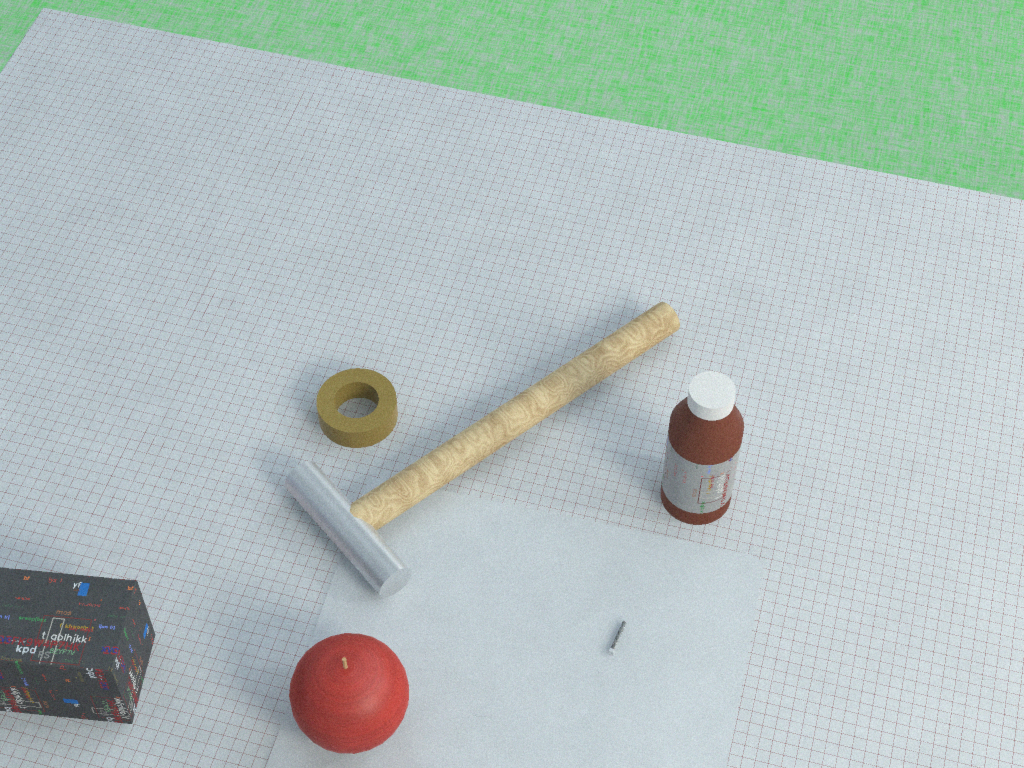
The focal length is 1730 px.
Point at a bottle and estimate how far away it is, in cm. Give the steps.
Location: (702, 451)
Edge pixels: (667, 441), (739, 453)
Apparent span = sqrt((739 - 667)^2 + (453 - 441)^2) = 73 px
True span ≈ 4.8 cm
Distance = focal length * true span / apparent span = 1730 * 4.8 / 73 = 113.8 cm
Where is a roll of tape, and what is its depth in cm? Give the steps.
Location: (362, 426)
Edge pixels: (318, 412), (396, 403)
Apparent span = sqrt((396 - 318)^2 + (412 - 403)^2) = 79 px
True span ≈ 5.5 cm
Distance = focal length * true span / apparent span = 1730 * 5.5 / 79 = 120.4 cm
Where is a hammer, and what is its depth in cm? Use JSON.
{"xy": [461, 453], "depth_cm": 119.9}
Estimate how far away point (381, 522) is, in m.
1.175
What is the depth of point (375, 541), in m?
1.153
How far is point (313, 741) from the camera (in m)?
1.063
